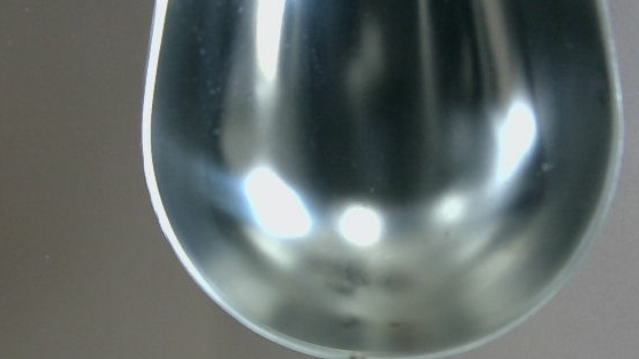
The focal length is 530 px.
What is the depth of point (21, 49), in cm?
24.9
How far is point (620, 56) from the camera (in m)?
0.266
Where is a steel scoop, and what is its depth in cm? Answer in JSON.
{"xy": [383, 119], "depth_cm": 15.0}
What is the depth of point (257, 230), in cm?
14.9
